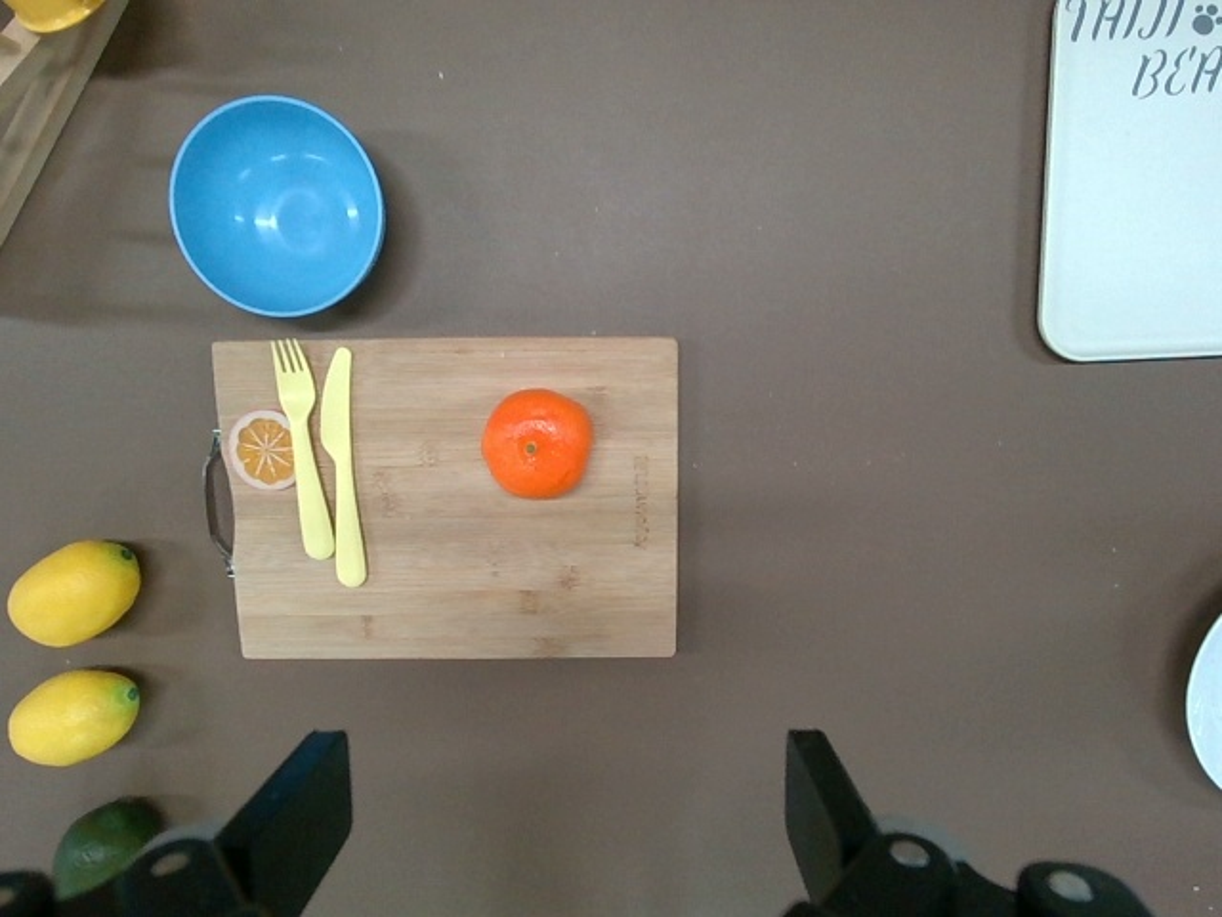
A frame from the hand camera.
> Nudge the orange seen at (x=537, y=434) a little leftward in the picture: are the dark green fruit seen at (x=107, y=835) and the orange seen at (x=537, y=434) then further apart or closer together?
closer together
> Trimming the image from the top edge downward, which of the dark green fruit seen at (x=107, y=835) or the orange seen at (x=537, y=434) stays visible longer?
the dark green fruit
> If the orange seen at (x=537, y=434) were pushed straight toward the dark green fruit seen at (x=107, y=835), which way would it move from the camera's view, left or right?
left
